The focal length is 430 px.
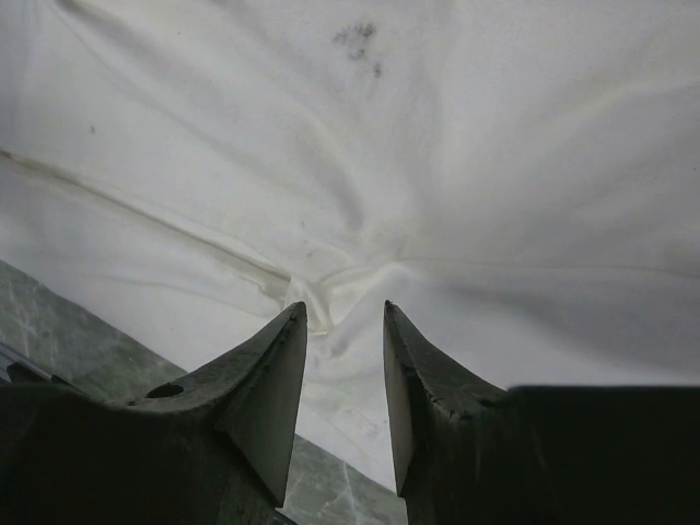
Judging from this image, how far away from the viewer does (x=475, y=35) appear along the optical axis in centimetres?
14.5

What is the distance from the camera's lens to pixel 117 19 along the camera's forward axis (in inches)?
8.67

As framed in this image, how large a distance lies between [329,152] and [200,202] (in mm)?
94

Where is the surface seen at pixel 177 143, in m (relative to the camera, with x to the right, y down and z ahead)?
(-0.099, -0.064, 0.234)

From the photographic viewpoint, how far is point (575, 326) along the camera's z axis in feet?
0.531

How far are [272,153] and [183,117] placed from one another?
2.36 inches

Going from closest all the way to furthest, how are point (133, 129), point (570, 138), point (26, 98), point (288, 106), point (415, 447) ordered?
point (415, 447) → point (570, 138) → point (288, 106) → point (133, 129) → point (26, 98)

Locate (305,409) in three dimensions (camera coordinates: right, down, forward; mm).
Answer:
(-32, 90, 259)

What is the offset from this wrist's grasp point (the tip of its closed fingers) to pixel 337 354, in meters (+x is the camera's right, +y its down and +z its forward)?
(-0.006, 0.031, 0.076)

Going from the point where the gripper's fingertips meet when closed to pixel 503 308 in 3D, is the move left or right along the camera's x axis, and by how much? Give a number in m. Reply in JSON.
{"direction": "right", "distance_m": 0.064}

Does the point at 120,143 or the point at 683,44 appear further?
the point at 120,143

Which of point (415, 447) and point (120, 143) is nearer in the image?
point (415, 447)

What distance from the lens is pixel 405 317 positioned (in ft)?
0.421

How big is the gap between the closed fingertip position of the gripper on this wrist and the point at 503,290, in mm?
67

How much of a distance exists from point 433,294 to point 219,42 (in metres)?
0.150

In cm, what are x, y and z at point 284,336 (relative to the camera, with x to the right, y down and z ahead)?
(-1.9, 2.0, 11.3)

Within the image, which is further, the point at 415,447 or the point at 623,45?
the point at 623,45

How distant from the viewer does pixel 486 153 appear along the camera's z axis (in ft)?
0.513

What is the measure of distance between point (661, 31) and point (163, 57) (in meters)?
0.210

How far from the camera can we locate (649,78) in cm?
12.6

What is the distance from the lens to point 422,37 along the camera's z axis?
0.502 feet

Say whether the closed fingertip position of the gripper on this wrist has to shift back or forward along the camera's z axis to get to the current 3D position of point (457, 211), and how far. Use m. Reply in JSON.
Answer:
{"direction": "forward", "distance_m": 0.020}

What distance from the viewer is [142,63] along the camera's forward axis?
22.4 centimetres

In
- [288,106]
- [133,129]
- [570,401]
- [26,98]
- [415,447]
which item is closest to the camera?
[570,401]

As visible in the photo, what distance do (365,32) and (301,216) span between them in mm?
85

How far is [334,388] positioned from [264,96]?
0.156 metres

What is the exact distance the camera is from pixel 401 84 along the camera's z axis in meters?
0.162
